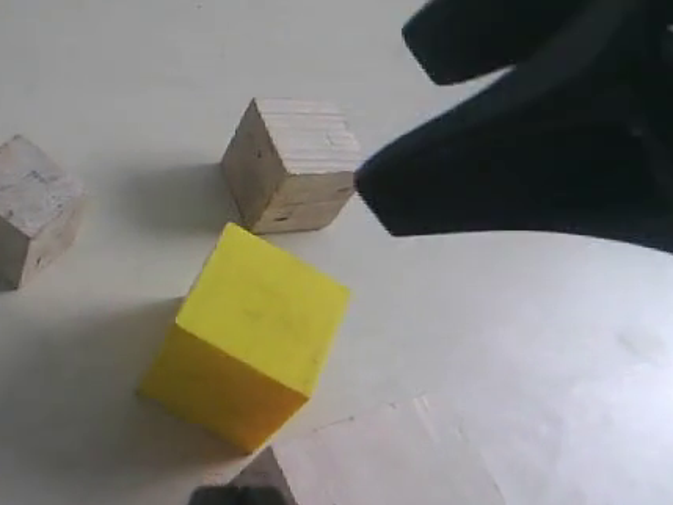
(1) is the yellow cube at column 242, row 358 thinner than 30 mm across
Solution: no
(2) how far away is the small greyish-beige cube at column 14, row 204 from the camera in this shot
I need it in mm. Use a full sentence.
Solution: By my estimate, the small greyish-beige cube at column 14, row 204 is 311 mm from the camera.
